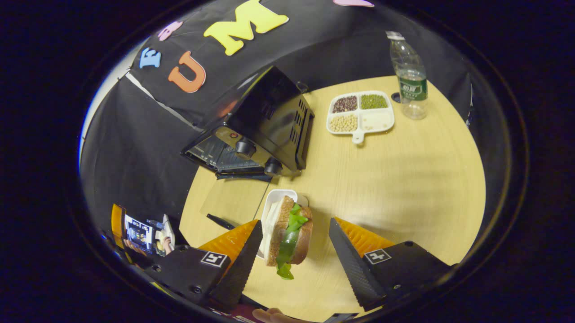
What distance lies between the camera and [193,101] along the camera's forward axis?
0.665m

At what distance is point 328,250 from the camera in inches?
7.56

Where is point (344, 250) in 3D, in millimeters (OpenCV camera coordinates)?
(44, 77, 89)

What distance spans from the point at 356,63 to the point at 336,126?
1.233 ft

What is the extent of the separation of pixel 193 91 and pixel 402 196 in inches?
40.50

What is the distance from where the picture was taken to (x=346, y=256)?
82mm

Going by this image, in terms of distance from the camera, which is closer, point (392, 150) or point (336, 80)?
point (392, 150)

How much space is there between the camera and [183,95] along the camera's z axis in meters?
0.617

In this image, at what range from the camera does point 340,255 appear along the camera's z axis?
9.6 cm

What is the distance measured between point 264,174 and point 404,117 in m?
0.356

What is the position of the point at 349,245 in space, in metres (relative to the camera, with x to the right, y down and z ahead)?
(0.045, 0.069, 0.085)

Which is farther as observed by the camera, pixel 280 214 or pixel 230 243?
pixel 280 214

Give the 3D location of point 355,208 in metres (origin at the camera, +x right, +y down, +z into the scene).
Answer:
(0.108, 0.082, 0.207)

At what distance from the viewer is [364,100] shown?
0.286 meters

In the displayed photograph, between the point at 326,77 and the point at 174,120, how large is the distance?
3.312 ft

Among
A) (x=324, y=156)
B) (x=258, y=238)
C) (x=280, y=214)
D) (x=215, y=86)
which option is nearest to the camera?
(x=258, y=238)

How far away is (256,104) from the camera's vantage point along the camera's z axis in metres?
0.219

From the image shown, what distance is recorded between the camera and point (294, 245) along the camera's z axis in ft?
0.419

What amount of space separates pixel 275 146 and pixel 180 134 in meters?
1.030

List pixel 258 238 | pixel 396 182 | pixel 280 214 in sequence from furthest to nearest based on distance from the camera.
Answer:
1. pixel 396 182
2. pixel 280 214
3. pixel 258 238

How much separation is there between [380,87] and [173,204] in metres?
1.580

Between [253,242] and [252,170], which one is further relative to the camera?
[252,170]

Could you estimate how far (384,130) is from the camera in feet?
0.735
